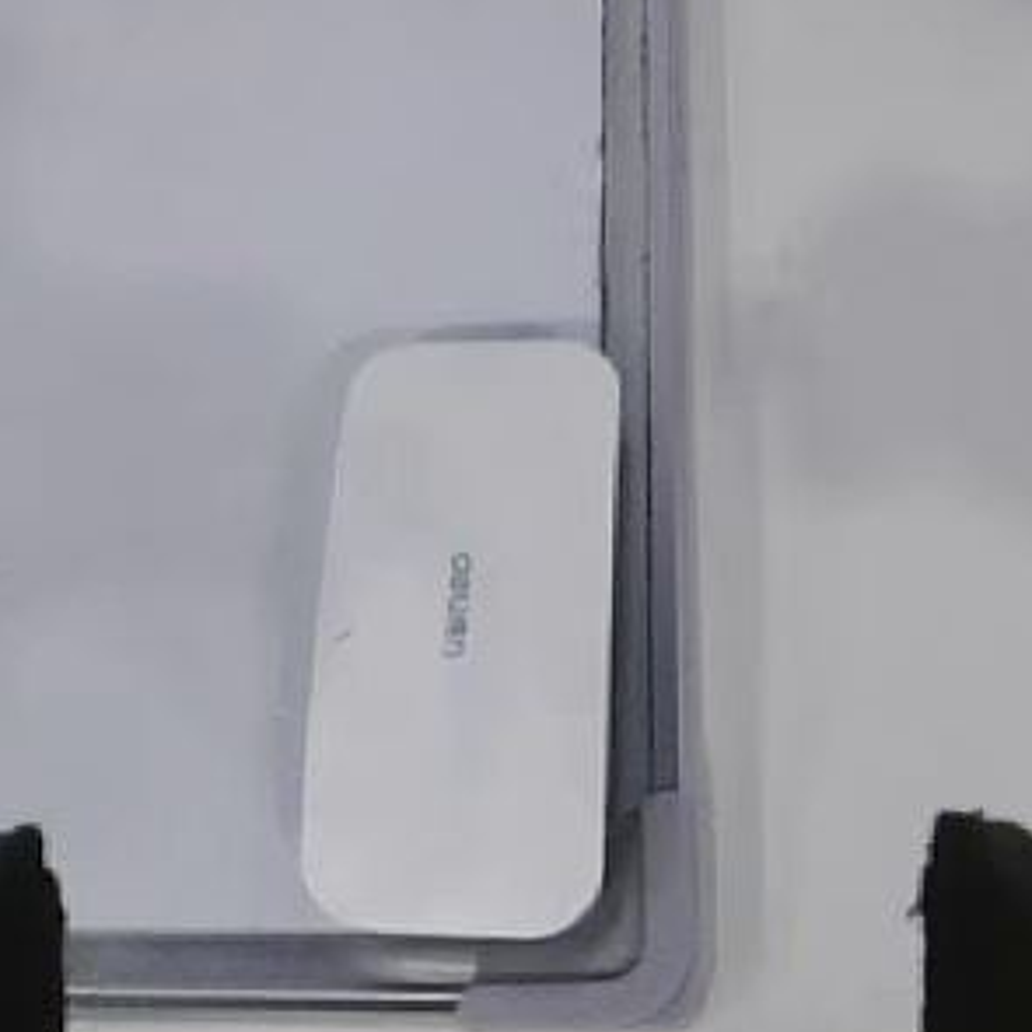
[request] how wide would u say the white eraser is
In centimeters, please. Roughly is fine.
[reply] 6
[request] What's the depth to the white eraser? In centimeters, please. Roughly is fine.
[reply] 34
